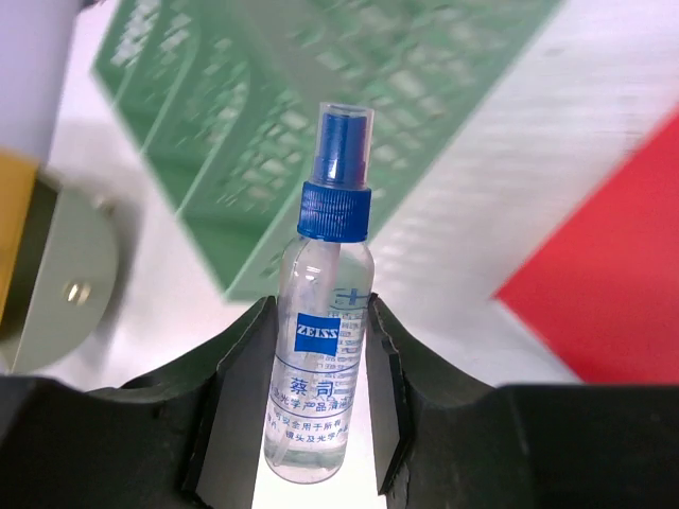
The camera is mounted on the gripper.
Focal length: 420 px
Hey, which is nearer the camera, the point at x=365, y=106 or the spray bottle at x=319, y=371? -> the spray bottle at x=319, y=371
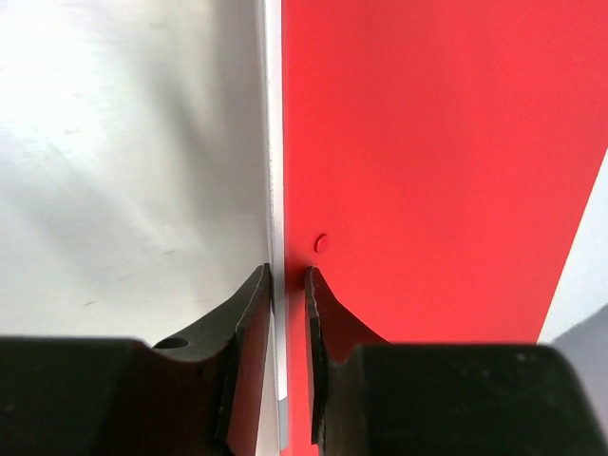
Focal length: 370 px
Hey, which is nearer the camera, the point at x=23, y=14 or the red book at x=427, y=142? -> the point at x=23, y=14
